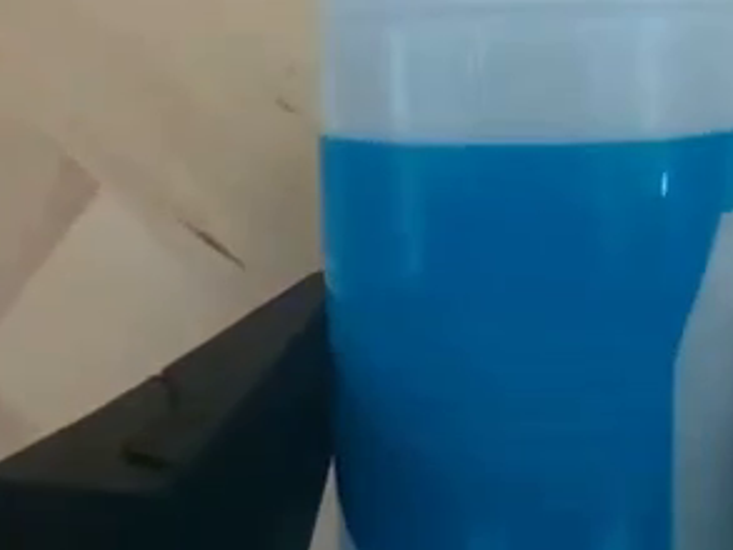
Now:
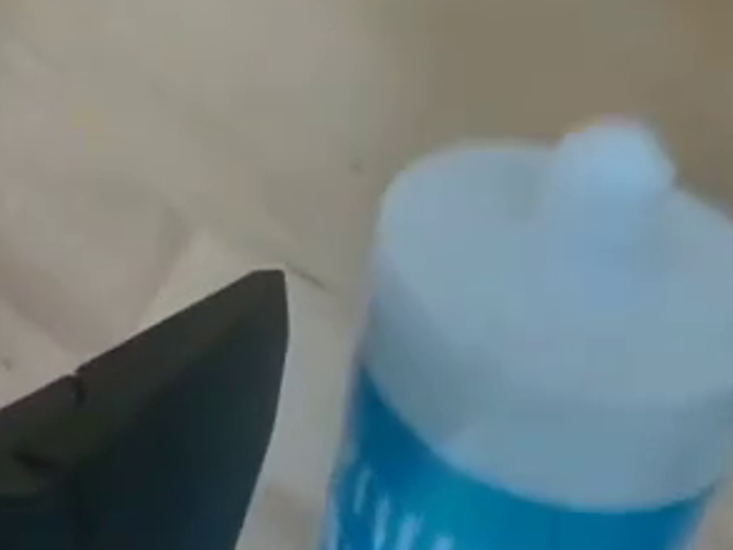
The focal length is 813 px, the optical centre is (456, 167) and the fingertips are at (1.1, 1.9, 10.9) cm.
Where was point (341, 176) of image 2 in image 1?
[266, 114]
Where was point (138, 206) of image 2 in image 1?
[31, 165]
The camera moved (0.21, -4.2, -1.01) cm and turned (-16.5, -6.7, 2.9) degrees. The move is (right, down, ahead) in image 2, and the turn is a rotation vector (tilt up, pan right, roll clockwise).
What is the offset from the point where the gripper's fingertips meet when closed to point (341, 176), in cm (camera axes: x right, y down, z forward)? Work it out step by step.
In image 1: (266, 114)
Lens distortion: small
With the camera's turn undone = (266, 114) rotated by (16.5, 6.7, -2.9) degrees = (348, -121)
Shift in y = -121 - 176 = -297 px
Pixels from centre = -121 - 167 = -288 px
Depth = (focal length * move down - pixels from centre * move ahead) / shift = (813 * (-4.2) - (-288) * (-1.01)) / (-297) = (-3414.6 - 290.88) / (-297) = -3705.48 / (-297) = 12.5 cm
Right of the camera = (x - centre x) * depth / focal length = (341 - 456) * 12.5 / 813 = -1.8 cm
Down from the camera = (y - centre y) * depth / focal length = (176 - 167) * 12.5 / 813 = 0.1 cm
Offset = (right, down, depth) - fingertips = (-1.8, 0.1, 12.5) - (1.1, 1.9, 10.9) = (-2.9, -1.8, 1.6) cm
Between the fingers? no
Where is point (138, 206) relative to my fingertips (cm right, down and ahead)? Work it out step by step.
In image 1: (31, 165)
Lens distortion: small
With the camera's turn undone = (31, 165) rotated by (16.5, 6.7, -2.9) degrees = (127, -50)
Shift in y = -50 - 206 = -256 px
Pixels from centre = -50 - 167 = -217 px
Depth = (focal length * move down - pixels from centre * move ahead) / shift = (813 * (-4.2) - (-217) * (-1.01)) / (-256) = (-3414.6 - 219.17) / (-256) = -3633.77 / (-256) = 14.2 cm
Right of the camera = (x - centre x) * depth / focal length = (138 - 456) * 14.2 / 813 = -5.6 cm
Down from the camera = (y - centre y) * depth / focal length = (206 - 167) * 14.2 / 813 = 0.7 cm
Offset = (right, down, depth) - fingertips = (-5.6, 0.7, 14.2) - (1.1, 1.9, 10.9) = (-6.7, -1.2, 3.3) cm
Between the fingers? no
